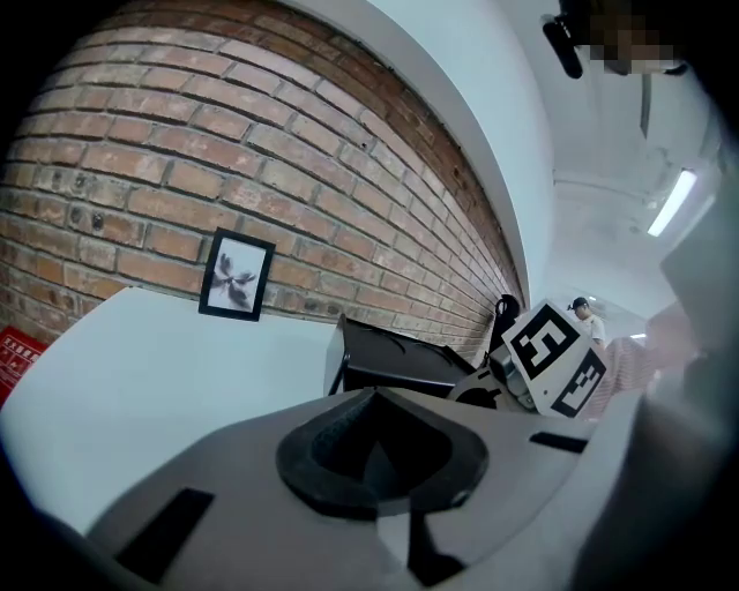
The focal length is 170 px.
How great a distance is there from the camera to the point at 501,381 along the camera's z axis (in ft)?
0.458

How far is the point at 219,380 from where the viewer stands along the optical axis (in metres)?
0.155

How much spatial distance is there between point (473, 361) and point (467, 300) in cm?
94.5

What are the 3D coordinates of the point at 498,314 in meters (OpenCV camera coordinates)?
(0.967, 0.133, 1.155)

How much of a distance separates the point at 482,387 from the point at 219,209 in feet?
1.541

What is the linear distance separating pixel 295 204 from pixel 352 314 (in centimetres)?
30.5

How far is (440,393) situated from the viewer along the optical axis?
0.207 metres

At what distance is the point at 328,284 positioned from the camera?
0.407 metres

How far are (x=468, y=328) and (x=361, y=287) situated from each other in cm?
88.9

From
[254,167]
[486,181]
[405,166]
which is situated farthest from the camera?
[486,181]

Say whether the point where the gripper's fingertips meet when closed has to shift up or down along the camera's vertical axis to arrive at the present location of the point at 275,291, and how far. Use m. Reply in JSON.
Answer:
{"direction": "up", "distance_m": 0.066}

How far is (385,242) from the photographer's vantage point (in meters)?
0.458

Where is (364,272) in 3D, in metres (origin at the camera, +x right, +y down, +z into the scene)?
(-0.018, -0.064, 0.453)

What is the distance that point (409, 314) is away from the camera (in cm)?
62.1

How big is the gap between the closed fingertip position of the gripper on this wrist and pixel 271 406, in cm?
15.7

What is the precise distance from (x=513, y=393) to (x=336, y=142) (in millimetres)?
498

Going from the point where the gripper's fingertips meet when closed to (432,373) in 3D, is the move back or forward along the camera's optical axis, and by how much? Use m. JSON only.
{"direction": "forward", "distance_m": 0.116}

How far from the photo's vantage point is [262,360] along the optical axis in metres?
0.227

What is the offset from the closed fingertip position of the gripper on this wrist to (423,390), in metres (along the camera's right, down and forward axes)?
(0.057, 0.064, 0.088)

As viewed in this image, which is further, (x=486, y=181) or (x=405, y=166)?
(x=486, y=181)

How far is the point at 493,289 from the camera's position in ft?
3.608

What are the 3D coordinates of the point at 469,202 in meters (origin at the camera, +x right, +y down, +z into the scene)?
(0.406, -0.393, 0.614)

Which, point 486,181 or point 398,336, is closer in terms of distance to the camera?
point 398,336

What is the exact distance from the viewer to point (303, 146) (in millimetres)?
267

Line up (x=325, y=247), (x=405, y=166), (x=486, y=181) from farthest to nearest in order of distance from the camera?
(x=486, y=181) > (x=405, y=166) > (x=325, y=247)

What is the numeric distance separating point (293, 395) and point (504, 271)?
1.484 meters

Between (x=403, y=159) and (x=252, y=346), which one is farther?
(x=403, y=159)
